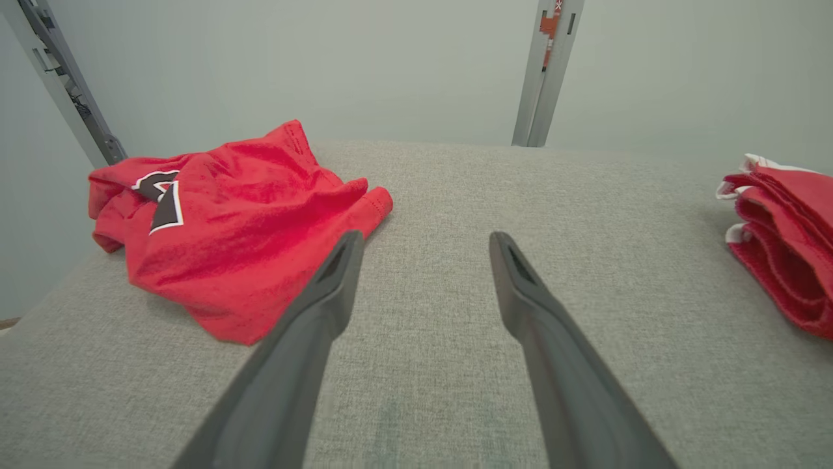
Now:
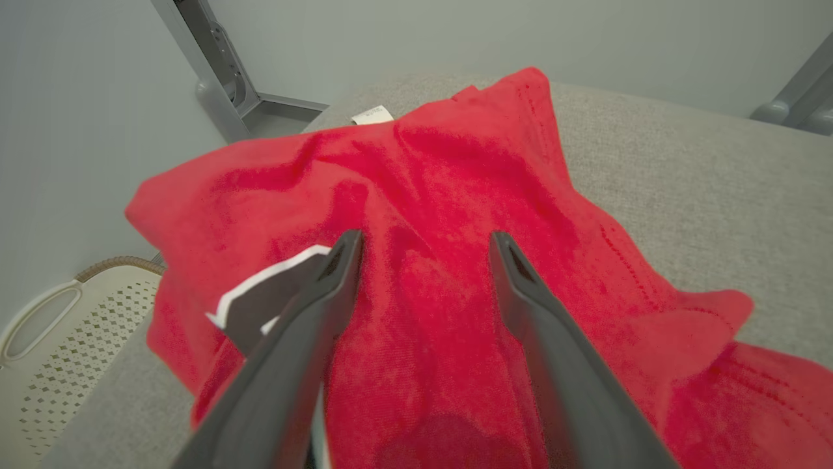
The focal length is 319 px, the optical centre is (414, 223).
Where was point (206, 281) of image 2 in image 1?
[126, 180]
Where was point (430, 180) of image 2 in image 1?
[241, 156]
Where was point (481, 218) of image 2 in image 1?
[265, 166]
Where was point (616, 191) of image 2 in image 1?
[349, 162]
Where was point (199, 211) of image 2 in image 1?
[120, 164]
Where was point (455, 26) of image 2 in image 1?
[301, 112]
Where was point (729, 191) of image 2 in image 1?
[403, 155]
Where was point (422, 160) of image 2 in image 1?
[238, 149]
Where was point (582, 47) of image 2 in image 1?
[385, 118]
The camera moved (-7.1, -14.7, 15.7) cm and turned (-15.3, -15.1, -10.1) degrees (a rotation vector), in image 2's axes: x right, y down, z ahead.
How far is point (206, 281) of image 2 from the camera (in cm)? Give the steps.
Match in image 1: (126, 180)
Lens distortion: too large to triangulate
Depth by eye ~ 9.8 cm
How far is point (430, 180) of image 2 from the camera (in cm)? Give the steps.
Match in image 1: (241, 156)
Lens distortion: small
With the camera's turn undone = (241, 156) rotated by (15.3, 15.1, 10.1) degrees = (348, 48)
Disparity in y = 48 - 180 = -132 px
Pixels from centre = 48 - 223 = -175 px
Depth = (focal length * move down - pixels from centre * move ahead) / disparity = (319 * (-14.7) - (-175) * 15.7) / (-132) = (-4689.3 - (-2747.5)) / (-132) = -1941.8 / (-132) = 14.7 cm
